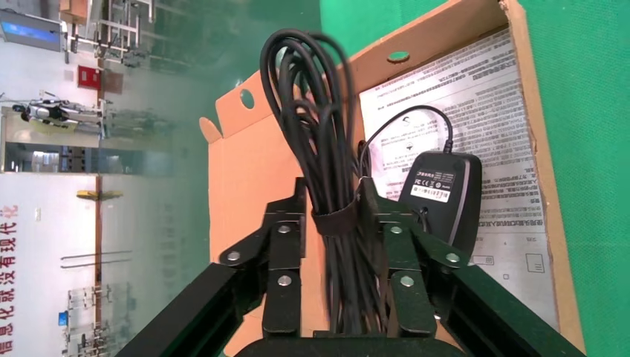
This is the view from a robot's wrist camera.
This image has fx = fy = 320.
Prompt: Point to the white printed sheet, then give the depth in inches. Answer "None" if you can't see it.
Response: (475, 97), 8.8 inches

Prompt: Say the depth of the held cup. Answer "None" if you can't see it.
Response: None

